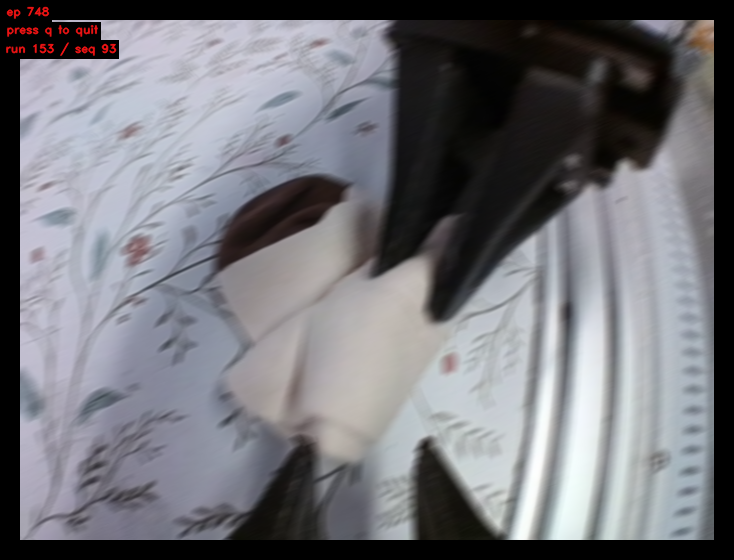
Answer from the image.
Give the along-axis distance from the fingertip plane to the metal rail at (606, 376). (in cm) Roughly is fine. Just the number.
5
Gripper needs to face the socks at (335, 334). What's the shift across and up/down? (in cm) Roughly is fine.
left: 1, up: 3
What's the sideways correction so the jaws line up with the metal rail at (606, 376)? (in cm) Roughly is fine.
right: 11
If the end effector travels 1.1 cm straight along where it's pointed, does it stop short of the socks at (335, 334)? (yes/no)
Yes
